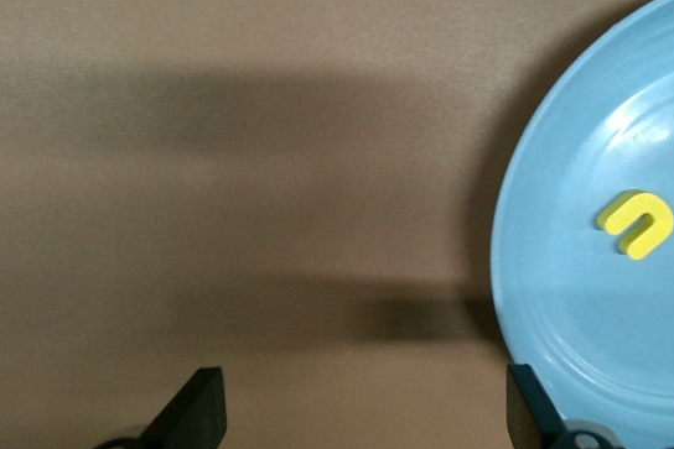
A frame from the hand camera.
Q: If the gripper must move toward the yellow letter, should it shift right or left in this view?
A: Right.
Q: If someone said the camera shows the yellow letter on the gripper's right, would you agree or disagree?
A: Agree.
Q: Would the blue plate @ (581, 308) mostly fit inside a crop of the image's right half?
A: Yes.
